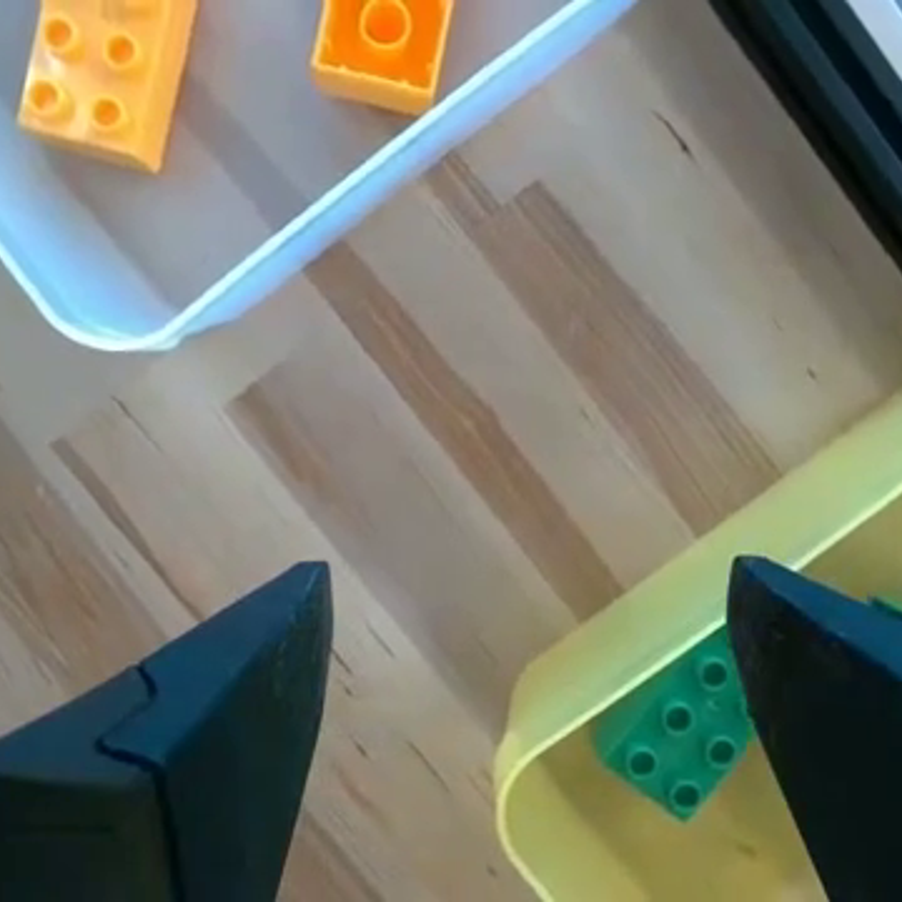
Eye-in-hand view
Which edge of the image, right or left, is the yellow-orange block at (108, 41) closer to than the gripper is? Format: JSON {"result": "left"}
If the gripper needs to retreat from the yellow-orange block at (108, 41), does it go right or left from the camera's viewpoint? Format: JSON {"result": "right"}
